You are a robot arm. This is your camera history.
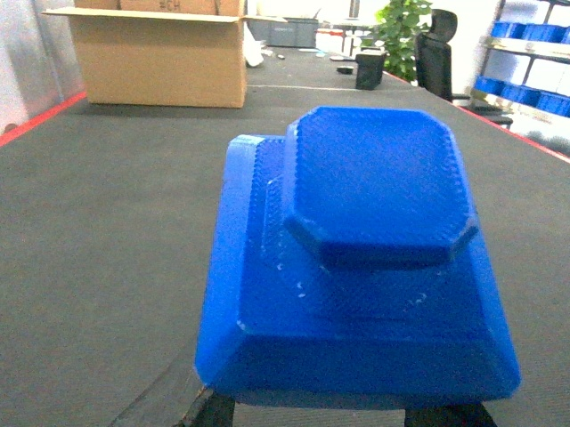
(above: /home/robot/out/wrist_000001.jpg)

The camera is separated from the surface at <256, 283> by 6.1 centimeters.
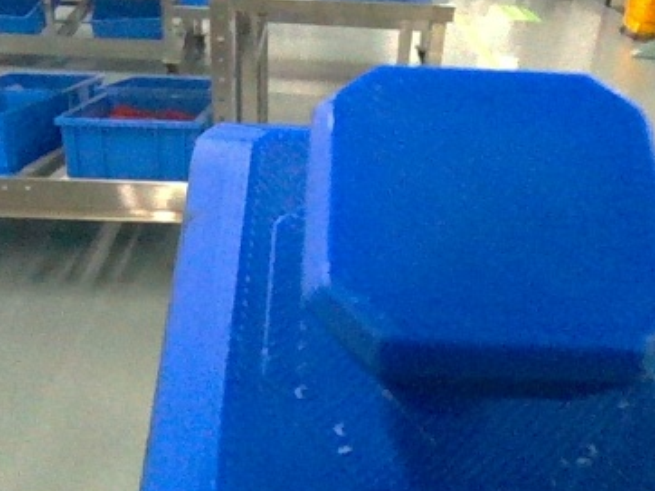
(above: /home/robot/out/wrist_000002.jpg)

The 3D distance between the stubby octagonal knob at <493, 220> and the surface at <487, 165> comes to 0.5 centimeters.
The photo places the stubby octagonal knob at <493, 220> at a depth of 5.8 centimeters.
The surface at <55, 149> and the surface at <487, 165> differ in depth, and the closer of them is the surface at <487, 165>.
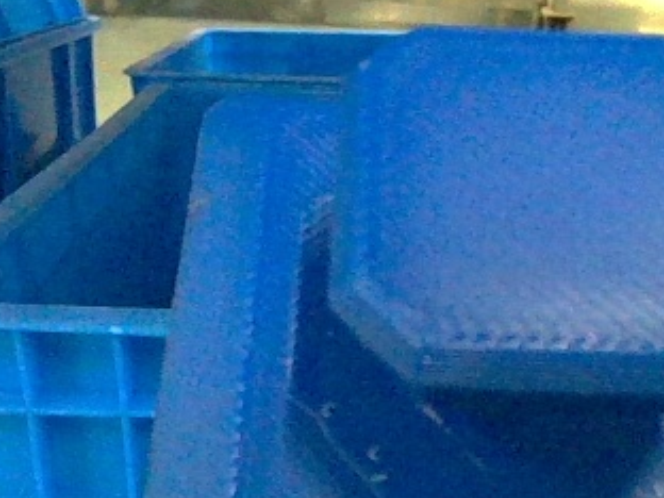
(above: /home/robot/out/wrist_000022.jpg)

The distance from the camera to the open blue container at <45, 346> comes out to 23.1 centimeters.
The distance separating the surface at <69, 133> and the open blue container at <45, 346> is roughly 75.4 centimeters.
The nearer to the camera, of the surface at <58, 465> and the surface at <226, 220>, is the surface at <226, 220>.
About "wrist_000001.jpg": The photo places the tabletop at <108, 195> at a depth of 60.1 centimeters.
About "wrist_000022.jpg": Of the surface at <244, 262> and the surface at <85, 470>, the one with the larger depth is the surface at <85, 470>.
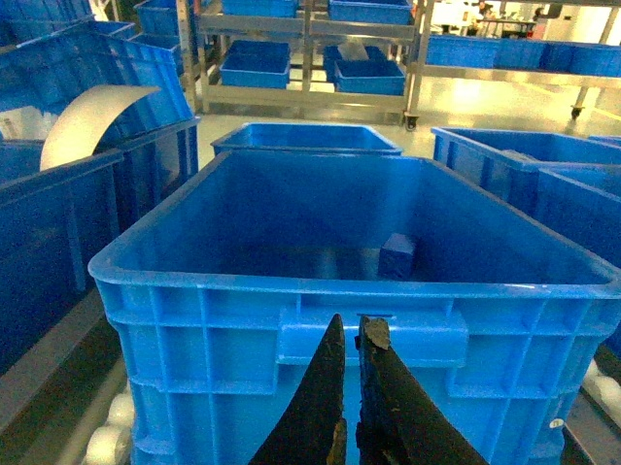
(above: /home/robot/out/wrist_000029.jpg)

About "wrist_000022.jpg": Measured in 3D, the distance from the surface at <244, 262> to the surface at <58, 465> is 20.6 centimeters.
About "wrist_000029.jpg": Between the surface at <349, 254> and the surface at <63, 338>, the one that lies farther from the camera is the surface at <349, 254>.
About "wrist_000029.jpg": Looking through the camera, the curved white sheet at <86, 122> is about 52.9 centimeters away.
